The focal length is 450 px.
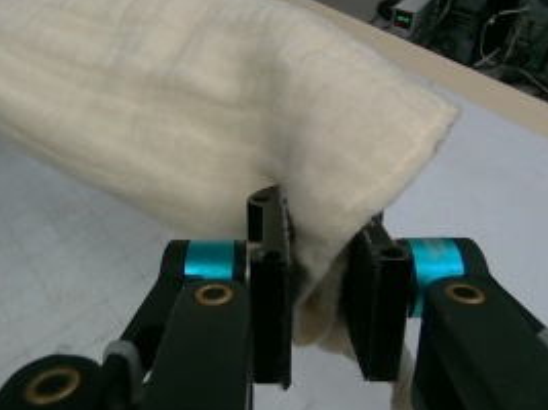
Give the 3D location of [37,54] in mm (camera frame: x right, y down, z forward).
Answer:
(-72, -46, 134)

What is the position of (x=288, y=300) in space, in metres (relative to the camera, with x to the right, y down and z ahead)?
(0.002, 0.016, 0.077)

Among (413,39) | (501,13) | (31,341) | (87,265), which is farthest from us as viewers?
(413,39)

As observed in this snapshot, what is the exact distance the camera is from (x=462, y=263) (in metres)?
0.079

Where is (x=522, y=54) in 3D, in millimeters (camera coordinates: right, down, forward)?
(843, -512, 1524)

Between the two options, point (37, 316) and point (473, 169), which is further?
point (473, 169)

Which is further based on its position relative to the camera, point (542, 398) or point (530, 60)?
point (530, 60)

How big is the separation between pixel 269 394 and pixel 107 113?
153 millimetres

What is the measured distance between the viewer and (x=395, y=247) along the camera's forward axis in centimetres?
8.0

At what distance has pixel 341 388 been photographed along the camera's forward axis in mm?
215

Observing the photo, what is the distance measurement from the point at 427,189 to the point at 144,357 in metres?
0.266

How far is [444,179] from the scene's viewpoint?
30.7 centimetres

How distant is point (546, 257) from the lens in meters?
0.262

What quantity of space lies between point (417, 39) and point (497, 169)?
4.818ft

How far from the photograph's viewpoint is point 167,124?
12.2cm

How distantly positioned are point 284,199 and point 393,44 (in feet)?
1.351

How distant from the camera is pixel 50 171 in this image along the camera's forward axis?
32.5 centimetres

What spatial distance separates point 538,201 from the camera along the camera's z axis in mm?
291

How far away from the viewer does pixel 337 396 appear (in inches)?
8.36

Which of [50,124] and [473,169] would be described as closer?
[50,124]

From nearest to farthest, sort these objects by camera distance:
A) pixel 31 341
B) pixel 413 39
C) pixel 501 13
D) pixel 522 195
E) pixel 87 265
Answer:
pixel 31 341, pixel 87 265, pixel 522 195, pixel 501 13, pixel 413 39

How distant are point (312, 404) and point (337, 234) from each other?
14.9 cm
